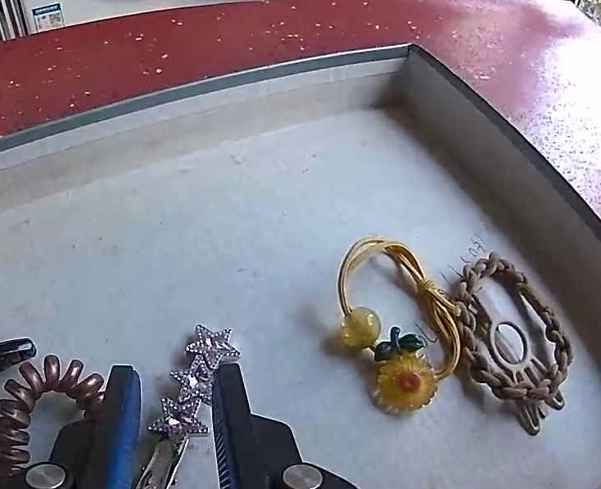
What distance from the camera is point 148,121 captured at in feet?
0.638

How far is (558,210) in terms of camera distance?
7.72 inches

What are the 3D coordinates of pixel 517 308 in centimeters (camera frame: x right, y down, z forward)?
(8.7, 2.4, 18.7)

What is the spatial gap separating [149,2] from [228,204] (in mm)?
1036

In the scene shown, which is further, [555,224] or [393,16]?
[393,16]

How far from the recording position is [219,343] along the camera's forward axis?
15.8 cm

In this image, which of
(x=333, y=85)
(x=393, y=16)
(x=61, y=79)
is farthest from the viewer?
(x=393, y=16)

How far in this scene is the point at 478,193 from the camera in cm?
22.4

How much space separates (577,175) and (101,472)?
27.3cm

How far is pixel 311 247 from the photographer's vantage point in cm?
19.2

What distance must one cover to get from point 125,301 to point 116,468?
0.094m

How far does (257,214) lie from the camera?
7.83 inches

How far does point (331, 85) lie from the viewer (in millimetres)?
233

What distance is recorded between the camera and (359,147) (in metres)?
0.233

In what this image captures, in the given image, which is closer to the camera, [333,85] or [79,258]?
[79,258]

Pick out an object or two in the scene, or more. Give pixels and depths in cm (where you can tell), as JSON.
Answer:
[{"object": "grey tray", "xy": [523, 149], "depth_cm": 20.4}, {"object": "copper spiral hair tie", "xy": [33, 403]}, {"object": "braided brown bracelet", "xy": [512, 341]}, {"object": "sunflower", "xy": [397, 342], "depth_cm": 15.7}, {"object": "silver star hair clip", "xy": [185, 411], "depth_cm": 14.2}]

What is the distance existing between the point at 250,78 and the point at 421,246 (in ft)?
0.326

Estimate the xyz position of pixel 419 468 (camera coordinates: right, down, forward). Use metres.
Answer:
(0.040, 0.068, 0.144)
